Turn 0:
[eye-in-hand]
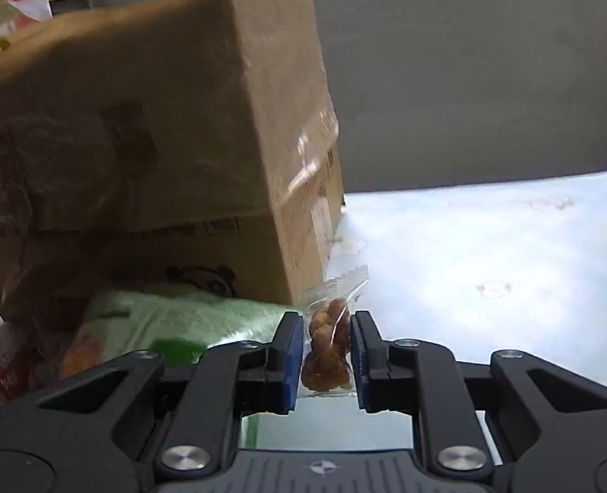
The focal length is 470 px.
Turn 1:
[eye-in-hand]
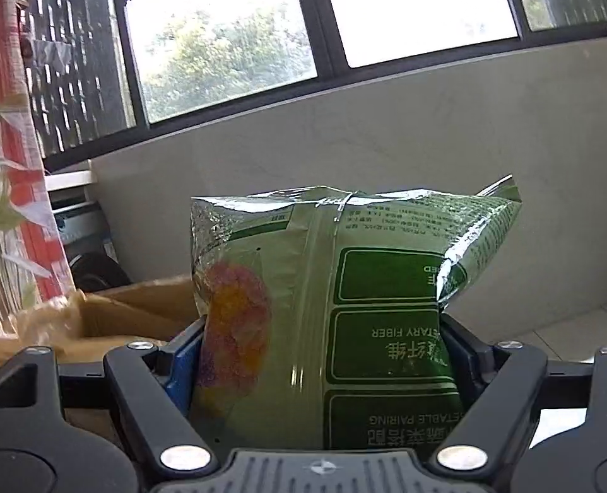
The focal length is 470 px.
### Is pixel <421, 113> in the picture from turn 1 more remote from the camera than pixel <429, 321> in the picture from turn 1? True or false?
true

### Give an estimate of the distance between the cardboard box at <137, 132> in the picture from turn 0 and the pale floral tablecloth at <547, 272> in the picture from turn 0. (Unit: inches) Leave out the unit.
11.1

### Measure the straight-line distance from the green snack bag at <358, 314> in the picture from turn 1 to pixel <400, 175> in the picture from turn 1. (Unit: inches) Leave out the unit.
56.3

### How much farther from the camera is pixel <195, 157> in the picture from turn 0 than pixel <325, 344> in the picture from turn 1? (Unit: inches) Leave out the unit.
4.9

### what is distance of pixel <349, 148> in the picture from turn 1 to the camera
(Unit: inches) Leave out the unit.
58.3

